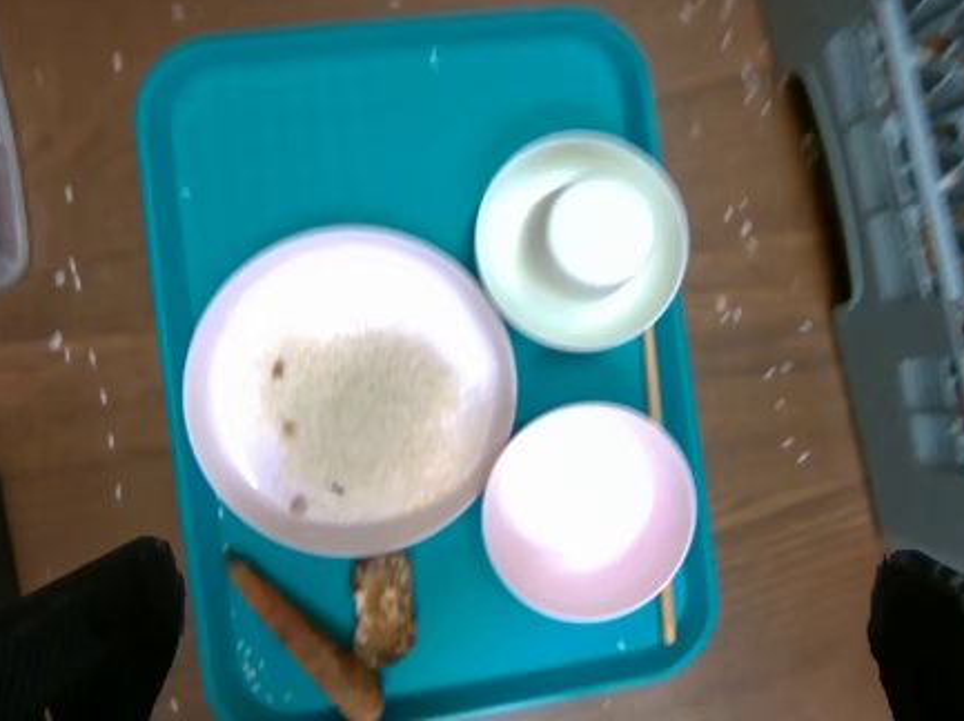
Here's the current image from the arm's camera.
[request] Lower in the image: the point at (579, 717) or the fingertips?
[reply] In the image, the point at (579, 717) appears lower than the fingertips.
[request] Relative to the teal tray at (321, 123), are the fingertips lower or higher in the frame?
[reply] The fingertips are lower in the frame.
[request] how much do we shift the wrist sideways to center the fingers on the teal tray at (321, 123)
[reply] The off-center distance of the teal tray from the gripper centerline is 0.125 meters to the left.
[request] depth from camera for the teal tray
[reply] In camera coordinates, the teal tray has a depth of 0.433 meters.
